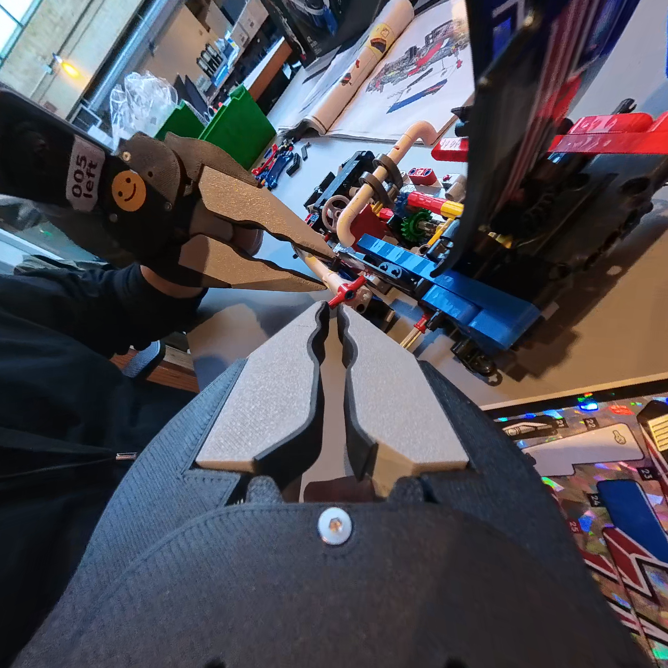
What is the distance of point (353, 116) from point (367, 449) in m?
0.446

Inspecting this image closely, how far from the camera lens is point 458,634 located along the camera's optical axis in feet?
0.127

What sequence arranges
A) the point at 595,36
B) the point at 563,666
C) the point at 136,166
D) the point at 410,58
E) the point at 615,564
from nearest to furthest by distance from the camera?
the point at 563,666
the point at 595,36
the point at 615,564
the point at 136,166
the point at 410,58

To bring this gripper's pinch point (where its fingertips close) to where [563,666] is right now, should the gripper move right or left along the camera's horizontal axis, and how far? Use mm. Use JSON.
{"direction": "right", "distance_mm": 30}

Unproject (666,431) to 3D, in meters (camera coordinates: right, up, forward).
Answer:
(0.108, -0.032, 0.091)

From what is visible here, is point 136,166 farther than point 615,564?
Yes

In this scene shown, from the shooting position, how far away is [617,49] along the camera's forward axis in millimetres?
165

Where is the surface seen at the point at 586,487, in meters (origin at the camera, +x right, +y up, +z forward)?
(0.087, -0.053, 0.097)

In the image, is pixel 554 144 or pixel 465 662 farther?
pixel 554 144

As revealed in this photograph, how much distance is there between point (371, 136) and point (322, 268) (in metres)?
0.240

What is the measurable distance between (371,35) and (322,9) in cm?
32.7

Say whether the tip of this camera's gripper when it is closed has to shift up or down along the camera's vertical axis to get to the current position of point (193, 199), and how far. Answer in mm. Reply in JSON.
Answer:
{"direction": "up", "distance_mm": 78}

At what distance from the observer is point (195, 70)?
4613 millimetres

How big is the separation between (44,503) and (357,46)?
725 millimetres

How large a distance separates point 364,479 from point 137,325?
0.424 metres

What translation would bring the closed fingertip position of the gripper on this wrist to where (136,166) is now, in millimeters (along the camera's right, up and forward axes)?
(-127, 94, 29)

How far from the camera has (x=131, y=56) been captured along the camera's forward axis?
14.382 ft

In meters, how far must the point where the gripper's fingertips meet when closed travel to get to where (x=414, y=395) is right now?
0.081

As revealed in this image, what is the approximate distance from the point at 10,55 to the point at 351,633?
23.613ft

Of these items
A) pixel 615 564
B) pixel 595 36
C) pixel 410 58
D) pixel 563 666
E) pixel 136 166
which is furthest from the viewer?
pixel 410 58

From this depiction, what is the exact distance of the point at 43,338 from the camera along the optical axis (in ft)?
1.023

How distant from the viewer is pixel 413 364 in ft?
0.310

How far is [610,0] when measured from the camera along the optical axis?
0.056 metres

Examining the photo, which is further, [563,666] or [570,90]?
[570,90]

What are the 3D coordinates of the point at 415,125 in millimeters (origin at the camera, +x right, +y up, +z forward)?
(44, 112, 151)

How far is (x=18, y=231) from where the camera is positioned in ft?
11.145

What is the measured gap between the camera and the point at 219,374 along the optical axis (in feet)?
1.020
